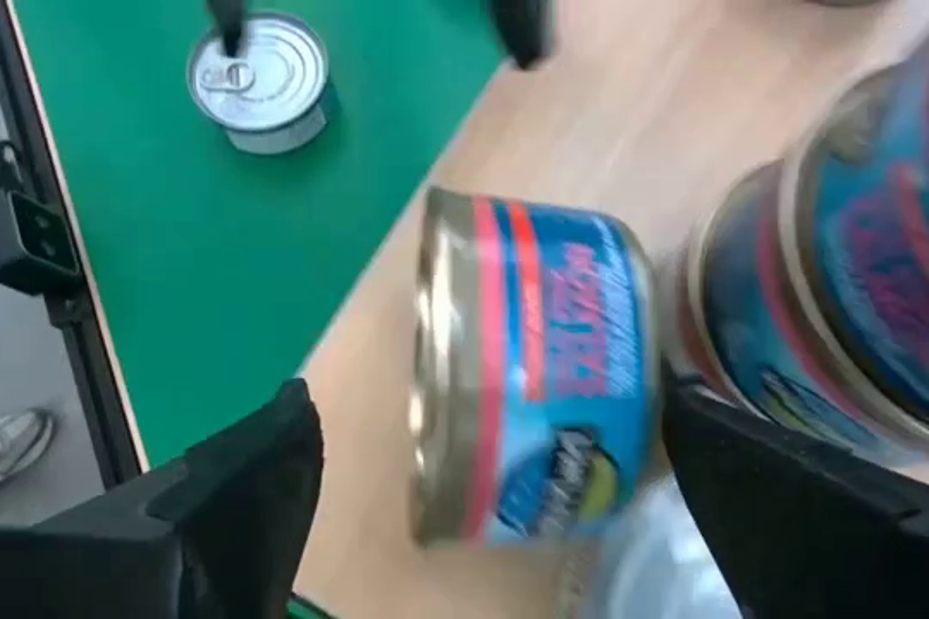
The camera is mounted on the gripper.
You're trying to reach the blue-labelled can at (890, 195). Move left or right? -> right
